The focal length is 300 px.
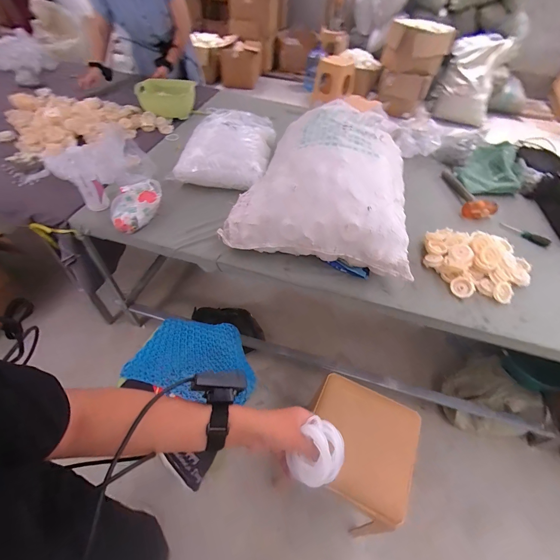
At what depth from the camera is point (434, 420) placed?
1.26 m

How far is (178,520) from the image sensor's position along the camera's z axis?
3.549 ft

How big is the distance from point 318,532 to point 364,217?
1.11 metres

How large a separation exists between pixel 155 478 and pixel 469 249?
1317 millimetres

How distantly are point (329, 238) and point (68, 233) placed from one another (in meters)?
0.89

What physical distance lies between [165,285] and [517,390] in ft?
5.25

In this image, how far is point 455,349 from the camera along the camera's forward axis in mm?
1358

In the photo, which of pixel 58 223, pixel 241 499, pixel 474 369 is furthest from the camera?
pixel 474 369

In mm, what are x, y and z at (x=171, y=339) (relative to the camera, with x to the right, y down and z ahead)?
(-335, 184, 916)

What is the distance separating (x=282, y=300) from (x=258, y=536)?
0.91 meters

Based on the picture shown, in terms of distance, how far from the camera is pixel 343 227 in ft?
2.36

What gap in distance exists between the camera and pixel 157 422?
1.176ft

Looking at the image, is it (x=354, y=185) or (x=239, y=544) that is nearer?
(x=354, y=185)

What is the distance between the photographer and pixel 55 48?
196.7cm

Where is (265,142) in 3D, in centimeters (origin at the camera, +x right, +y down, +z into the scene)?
(-5.2, -49.9, 107.4)

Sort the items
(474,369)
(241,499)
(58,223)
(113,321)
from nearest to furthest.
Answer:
(58,223), (241,499), (474,369), (113,321)

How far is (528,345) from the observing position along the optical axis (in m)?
0.73

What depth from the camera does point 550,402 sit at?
3.906ft

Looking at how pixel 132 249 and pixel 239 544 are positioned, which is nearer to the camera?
pixel 239 544

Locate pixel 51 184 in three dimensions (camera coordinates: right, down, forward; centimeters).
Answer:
(-86.5, -36.1, 111.7)

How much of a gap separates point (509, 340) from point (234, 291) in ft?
3.63

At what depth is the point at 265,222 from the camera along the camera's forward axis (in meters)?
0.78

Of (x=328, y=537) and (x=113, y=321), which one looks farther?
(x=113, y=321)
